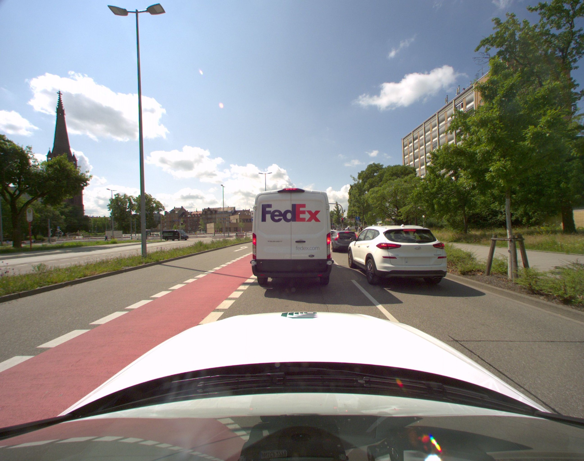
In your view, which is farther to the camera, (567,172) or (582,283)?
(567,172)

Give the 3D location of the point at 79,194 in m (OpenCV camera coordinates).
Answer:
(-24.28, -3.87, 24.45)

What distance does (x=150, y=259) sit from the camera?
10263 millimetres

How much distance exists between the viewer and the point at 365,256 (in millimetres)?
6546

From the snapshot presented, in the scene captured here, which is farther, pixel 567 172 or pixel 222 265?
pixel 567 172

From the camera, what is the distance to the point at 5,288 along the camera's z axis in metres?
5.29

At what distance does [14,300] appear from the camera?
490 cm

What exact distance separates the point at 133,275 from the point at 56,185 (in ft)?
82.1

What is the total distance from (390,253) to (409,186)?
25.9 meters

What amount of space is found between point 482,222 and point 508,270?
2655 cm

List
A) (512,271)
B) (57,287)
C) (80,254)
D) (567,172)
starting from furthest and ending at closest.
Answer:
(80,254)
(567,172)
(57,287)
(512,271)

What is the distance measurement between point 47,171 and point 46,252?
10.5 m

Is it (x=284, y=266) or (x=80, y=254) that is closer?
(x=284, y=266)

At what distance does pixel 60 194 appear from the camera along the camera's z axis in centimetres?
2380

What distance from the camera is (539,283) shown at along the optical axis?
4.43 m

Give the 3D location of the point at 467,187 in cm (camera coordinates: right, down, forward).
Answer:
(491, -118, 626)

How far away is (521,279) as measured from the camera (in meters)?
4.82

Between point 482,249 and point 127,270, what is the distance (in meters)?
16.9

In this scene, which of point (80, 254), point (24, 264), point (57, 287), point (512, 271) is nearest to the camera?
point (512, 271)

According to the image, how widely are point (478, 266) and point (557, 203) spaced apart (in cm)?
1204

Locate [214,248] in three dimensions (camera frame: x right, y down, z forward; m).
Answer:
(-6.29, 1.48, 16.88)

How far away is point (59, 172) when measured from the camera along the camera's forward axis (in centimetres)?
2305

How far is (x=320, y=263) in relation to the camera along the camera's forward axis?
5198 millimetres
